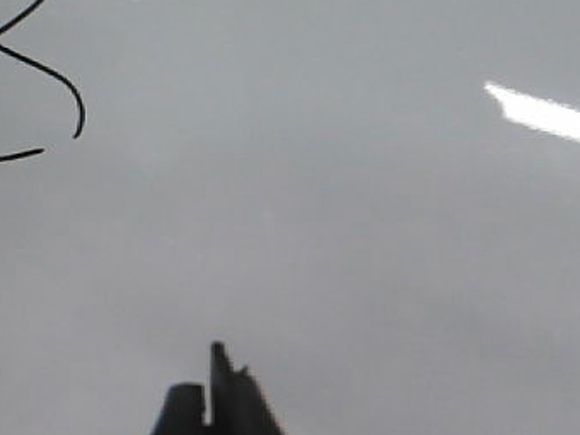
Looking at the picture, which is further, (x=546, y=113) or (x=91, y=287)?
(x=91, y=287)

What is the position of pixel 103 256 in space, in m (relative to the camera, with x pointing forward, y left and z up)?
(0.378, 0.085, -0.018)

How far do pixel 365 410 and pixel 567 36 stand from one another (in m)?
0.163

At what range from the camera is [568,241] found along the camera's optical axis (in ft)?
1.066

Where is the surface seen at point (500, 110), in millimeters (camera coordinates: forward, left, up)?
(329, -79, 41)

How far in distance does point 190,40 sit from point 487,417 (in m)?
0.196

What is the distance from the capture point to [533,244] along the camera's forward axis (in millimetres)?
328

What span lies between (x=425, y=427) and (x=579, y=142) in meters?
0.124

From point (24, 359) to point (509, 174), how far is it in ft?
0.769

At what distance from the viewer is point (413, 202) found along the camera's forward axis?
0.340 m

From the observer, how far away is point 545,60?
324 mm

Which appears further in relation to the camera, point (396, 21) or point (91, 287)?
point (91, 287)

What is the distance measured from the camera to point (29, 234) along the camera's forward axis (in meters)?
0.388

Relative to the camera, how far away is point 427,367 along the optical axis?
0.341 meters

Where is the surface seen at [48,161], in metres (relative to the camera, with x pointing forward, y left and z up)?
(0.384, 0.113, 0.026)

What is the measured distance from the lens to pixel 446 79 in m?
0.334

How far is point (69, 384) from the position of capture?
387mm

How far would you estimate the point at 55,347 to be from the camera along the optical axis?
15.26 inches

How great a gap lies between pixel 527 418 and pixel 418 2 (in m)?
0.165

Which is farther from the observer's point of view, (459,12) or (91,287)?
(91,287)

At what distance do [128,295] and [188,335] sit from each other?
3.3cm
